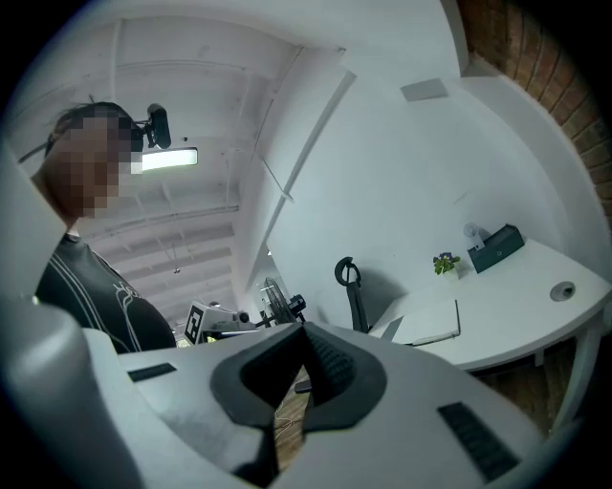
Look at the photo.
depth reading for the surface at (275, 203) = 163 cm
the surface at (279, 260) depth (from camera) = 198 cm
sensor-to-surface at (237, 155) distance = 187 cm
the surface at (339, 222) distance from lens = 106 cm
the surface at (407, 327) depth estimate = 44 cm
